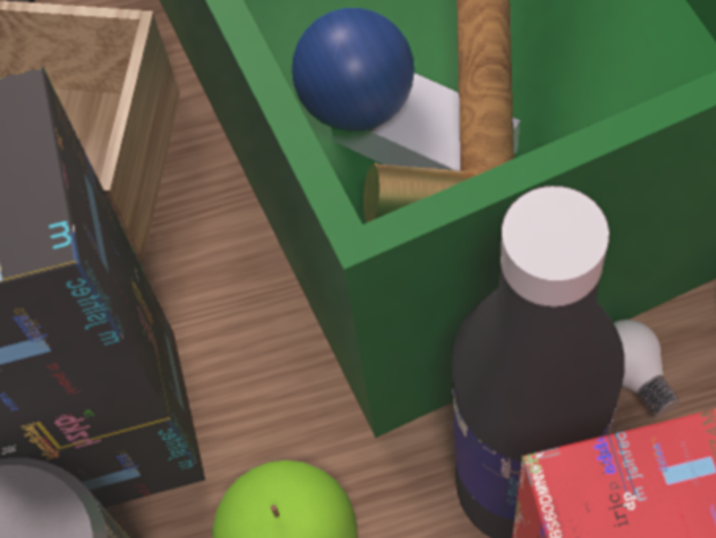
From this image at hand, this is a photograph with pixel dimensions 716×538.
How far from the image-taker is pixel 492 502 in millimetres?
520

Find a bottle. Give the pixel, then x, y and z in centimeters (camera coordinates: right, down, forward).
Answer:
(535, 355), at (5.6, 2.7, 41.3)

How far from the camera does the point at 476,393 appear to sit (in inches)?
17.43

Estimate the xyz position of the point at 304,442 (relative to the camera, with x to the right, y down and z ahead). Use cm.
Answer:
(-2.4, 7.8, 59.4)

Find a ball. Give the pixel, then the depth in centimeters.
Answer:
[353, 70], 58.4 centimeters

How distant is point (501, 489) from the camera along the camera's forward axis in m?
0.500

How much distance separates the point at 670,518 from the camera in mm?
362

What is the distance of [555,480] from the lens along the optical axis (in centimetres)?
37.0

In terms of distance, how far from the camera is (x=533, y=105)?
662mm

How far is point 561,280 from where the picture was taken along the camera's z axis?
366 mm

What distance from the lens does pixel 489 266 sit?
1.608ft

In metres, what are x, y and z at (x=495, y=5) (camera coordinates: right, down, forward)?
(0.063, -0.121, 0.605)
